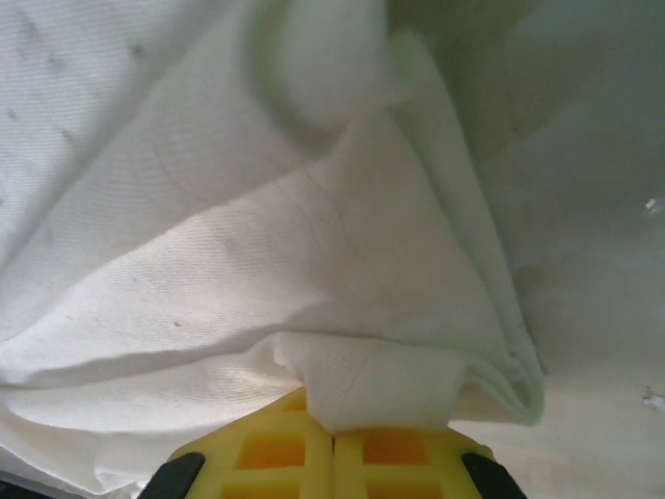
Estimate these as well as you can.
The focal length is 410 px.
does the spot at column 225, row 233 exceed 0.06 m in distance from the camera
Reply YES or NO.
YES
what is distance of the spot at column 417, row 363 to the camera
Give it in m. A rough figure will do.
about 0.07 m
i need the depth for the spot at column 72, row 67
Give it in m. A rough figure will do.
about 0.07 m
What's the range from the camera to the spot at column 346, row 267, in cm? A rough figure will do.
about 7 cm
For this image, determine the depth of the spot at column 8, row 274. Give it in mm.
about 108 mm
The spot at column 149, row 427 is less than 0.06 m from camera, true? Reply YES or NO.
NO
